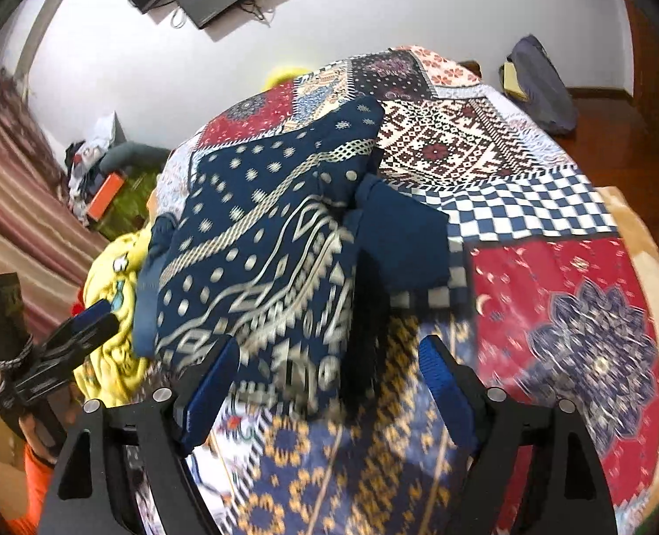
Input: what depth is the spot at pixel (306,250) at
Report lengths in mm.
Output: Roughly 158 mm from the viewpoint.
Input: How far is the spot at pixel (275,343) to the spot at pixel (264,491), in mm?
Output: Best guess: 119 mm.
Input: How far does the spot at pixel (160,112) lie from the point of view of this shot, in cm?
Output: Roughly 111.0 cm.
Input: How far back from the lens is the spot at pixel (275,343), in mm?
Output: I'd estimate 153 mm.
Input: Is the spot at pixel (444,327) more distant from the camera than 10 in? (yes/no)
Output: No.
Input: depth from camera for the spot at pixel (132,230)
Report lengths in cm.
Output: 126.3 cm.
